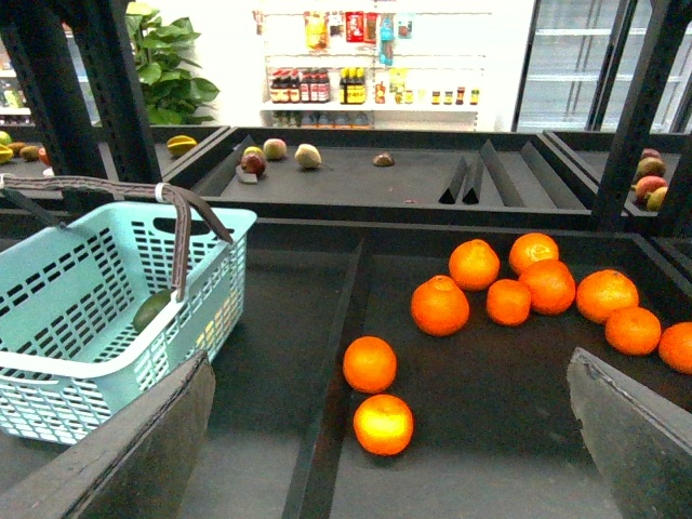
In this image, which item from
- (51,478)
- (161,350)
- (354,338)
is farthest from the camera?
(354,338)

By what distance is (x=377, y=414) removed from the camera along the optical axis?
53.4cm

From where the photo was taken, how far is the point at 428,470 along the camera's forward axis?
0.524 m

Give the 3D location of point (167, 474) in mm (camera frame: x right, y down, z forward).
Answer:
(-33, 39, 79)

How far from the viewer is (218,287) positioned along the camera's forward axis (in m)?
0.614

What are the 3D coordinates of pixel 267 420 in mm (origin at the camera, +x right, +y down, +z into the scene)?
(-108, 213, 588)

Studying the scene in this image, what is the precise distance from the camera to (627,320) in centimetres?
65.5

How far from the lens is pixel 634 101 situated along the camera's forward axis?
2.590 ft

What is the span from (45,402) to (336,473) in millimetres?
333

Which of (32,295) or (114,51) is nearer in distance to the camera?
(32,295)

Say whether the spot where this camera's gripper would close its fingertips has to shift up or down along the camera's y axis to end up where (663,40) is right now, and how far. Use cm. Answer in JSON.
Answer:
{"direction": "up", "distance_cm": 40.3}

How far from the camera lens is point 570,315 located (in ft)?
2.506

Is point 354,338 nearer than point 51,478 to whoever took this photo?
No

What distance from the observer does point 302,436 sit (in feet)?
1.857

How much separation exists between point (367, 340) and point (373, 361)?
0.139 feet

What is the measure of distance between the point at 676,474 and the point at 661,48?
913 millimetres

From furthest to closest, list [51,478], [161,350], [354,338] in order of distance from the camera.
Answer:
1. [354,338]
2. [161,350]
3. [51,478]

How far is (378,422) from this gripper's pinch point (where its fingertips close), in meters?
0.462

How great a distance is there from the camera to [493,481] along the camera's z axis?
0.509m

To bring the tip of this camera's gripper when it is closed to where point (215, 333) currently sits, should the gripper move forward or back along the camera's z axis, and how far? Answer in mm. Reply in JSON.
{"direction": "forward", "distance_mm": 539}

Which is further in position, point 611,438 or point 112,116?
point 112,116

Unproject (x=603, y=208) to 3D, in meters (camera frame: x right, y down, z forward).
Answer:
(0.539, -0.119, 0.895)

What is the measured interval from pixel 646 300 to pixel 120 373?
2.840 feet

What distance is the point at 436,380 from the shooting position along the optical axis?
2.128 feet

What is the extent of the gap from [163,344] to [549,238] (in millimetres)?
728

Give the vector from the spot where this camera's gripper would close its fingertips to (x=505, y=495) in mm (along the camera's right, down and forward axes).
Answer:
(176, 245, 394)

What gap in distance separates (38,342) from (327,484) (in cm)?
45.7
